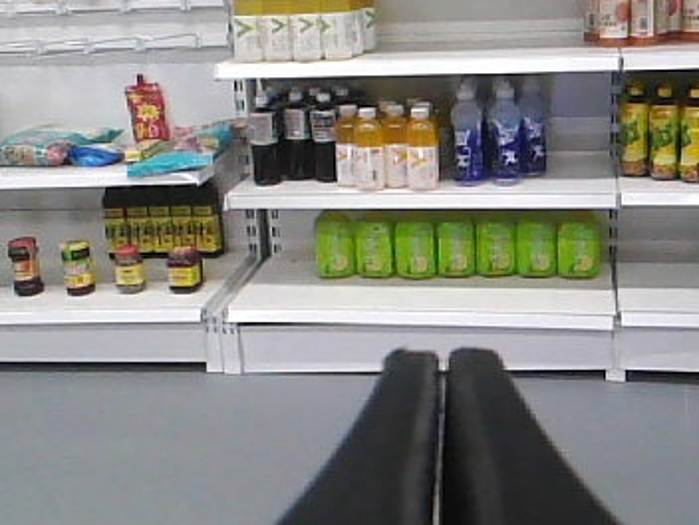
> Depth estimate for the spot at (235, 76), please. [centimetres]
The camera is 214 centimetres from the spot at (235, 76).
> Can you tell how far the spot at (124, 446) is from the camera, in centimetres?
Somewhere near 206 centimetres.
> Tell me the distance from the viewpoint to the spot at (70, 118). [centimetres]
Maybe 262 centimetres.
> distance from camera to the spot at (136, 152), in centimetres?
Roughly 237 centimetres from the viewpoint.
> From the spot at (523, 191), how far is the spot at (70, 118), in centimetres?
approx 123 centimetres
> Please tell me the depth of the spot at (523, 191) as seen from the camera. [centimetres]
Depth: 213 centimetres.
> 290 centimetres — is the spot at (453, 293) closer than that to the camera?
Yes
